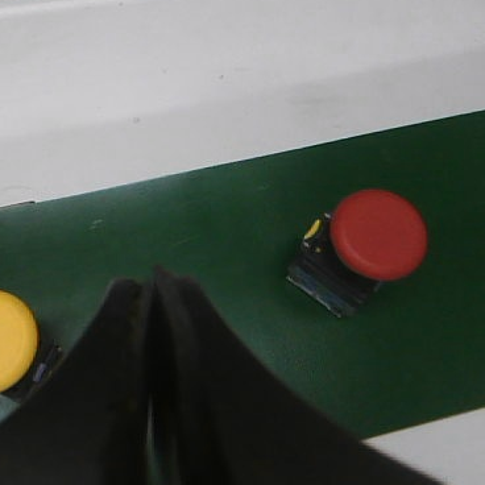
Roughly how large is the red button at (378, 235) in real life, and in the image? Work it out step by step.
Real size: about 4.0 cm
Edge pixels: (331, 235), (426, 235)
Size in pixels = 426 - 331 = 95 px
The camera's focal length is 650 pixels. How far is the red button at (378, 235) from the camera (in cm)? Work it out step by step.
Distance from the camera = focal length * real size / size in pixels = 650 * 4.0 / 95 = 27.4 cm
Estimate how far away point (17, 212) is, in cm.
33.6
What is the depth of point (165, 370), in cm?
9.7
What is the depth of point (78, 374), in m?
0.079
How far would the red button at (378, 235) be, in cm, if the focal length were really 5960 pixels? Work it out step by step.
Distance from the camera = focal length * real size / size in pixels = 5960 * 4.0 / 95 = 250.9 cm
